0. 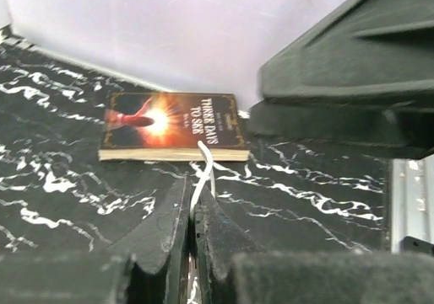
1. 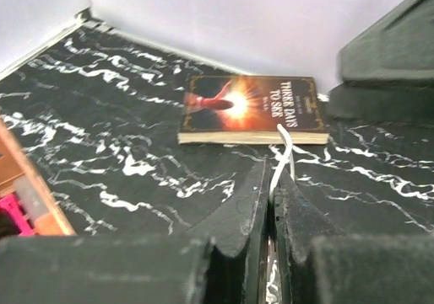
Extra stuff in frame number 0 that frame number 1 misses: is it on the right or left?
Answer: right
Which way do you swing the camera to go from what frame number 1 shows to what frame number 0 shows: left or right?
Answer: right
